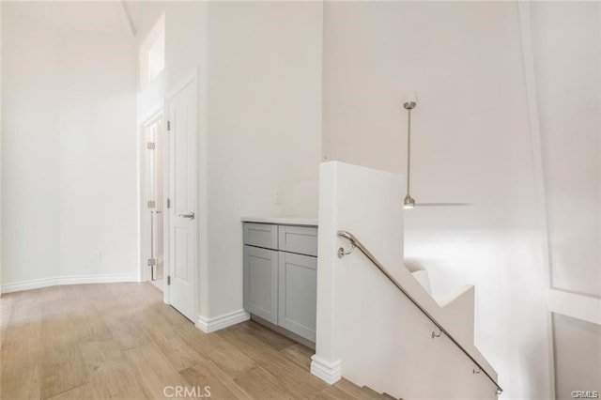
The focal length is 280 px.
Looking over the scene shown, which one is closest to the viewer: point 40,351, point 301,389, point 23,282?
point 301,389

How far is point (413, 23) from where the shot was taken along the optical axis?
303 cm

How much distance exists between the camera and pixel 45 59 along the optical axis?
3.40 metres

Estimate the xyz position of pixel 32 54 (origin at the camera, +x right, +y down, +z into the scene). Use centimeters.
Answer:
(-318, -172, 333)

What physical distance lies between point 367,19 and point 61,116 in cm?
389

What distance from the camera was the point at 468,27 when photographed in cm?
272

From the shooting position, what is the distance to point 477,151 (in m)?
2.72

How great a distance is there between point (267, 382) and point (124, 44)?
4316mm

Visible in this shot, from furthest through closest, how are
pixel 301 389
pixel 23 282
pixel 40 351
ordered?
pixel 23 282 → pixel 40 351 → pixel 301 389

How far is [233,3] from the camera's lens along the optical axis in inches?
94.6

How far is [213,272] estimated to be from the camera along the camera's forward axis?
2.28 meters

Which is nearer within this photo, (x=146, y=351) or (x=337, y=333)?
(x=337, y=333)

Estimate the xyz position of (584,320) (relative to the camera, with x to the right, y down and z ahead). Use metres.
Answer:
(2.35, 1.00, 2.32)

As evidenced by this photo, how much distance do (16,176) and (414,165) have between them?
446cm

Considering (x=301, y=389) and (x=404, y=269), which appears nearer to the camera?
(x=301, y=389)

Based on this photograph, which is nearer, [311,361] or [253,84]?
[311,361]

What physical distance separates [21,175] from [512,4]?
5342 mm

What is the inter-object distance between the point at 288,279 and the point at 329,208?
2.68 feet

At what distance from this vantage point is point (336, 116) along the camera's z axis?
3434mm

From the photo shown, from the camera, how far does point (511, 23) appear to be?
253 centimetres

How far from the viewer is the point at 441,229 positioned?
2.91 m

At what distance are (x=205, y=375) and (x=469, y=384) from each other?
2.28m

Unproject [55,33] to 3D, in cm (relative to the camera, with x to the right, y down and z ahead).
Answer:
(-301, -205, 346)
